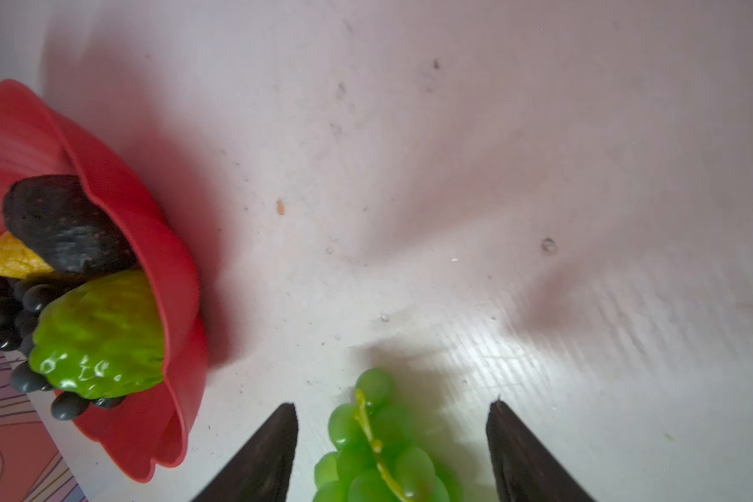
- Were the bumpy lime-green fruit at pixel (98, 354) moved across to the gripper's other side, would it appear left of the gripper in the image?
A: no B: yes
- A
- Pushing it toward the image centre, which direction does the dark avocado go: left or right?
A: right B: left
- A
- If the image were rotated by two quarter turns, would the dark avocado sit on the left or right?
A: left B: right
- B
